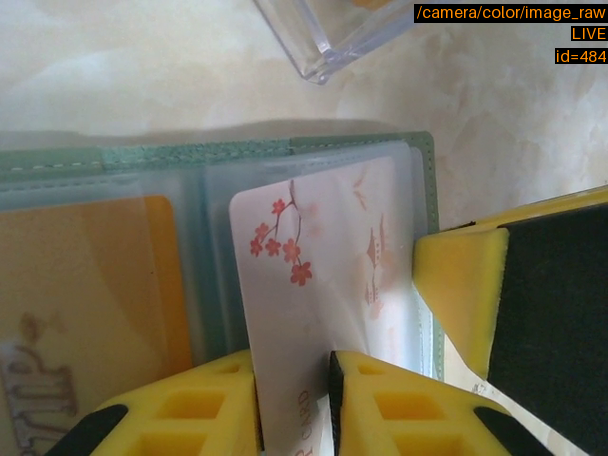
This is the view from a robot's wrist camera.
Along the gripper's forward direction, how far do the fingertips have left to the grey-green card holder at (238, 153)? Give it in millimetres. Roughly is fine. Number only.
20
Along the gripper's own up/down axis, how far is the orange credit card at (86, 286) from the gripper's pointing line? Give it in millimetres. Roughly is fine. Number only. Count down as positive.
-30
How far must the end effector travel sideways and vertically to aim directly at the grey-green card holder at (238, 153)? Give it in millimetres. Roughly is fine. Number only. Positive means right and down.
(-15, -49)
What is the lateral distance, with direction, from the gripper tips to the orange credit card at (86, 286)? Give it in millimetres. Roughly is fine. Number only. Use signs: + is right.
-42
